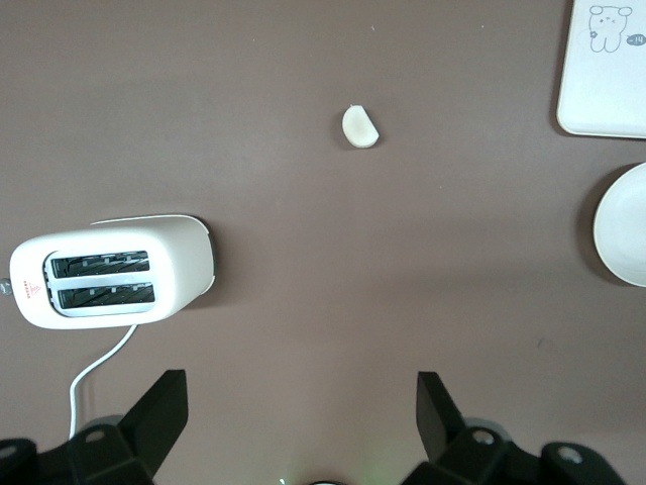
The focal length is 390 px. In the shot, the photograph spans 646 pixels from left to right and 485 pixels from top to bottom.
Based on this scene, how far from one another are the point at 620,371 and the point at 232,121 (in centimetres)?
76.3

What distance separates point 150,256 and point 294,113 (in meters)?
0.30

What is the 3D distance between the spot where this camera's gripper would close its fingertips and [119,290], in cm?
44.7

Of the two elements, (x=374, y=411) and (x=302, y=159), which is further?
(x=374, y=411)

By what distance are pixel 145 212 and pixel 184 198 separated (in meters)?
0.07

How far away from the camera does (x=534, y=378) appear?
0.66 metres

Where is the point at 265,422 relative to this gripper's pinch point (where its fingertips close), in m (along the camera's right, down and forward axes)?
(-0.097, 0.251, 0.529)

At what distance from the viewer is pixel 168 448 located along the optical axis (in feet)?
0.44

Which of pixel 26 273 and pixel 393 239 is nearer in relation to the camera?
pixel 26 273

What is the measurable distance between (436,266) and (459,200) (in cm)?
11.1

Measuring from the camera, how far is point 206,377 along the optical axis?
0.68 meters

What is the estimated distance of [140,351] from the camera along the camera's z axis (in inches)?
26.77

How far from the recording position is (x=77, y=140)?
2.051 feet

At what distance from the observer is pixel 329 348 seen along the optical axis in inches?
26.26

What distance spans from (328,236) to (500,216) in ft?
0.91

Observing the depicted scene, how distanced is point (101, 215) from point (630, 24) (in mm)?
862

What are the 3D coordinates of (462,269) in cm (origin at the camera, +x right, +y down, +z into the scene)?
(22.3, 3.7, 63.8)

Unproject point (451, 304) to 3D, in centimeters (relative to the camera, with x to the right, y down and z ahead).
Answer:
(20.8, 9.6, 64.8)

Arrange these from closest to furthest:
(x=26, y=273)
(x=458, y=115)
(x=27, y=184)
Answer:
(x=26, y=273) → (x=458, y=115) → (x=27, y=184)

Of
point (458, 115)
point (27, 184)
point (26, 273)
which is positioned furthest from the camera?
point (27, 184)

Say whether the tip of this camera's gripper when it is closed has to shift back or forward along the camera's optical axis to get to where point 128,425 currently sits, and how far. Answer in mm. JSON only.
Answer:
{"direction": "back", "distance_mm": 49}

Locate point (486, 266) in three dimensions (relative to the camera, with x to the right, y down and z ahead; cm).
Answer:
(26.0, 3.2, 63.6)

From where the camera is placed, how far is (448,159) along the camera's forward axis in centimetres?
61.1

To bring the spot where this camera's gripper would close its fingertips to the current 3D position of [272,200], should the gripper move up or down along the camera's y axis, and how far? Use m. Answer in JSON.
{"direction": "up", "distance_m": 0.137}

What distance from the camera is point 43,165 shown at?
24.94 inches

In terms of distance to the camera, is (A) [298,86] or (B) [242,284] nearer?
(A) [298,86]

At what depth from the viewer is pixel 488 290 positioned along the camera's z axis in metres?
0.64
